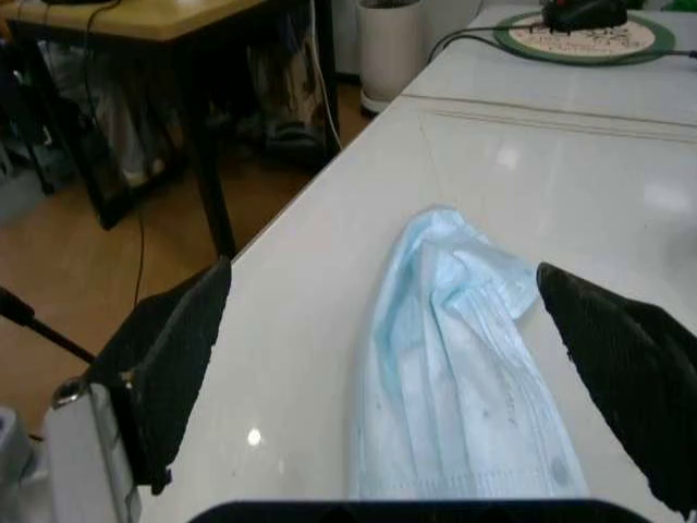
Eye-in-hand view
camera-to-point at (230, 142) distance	7.2 feet
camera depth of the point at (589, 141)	1.0 feet
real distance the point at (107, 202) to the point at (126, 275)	1.2 feet
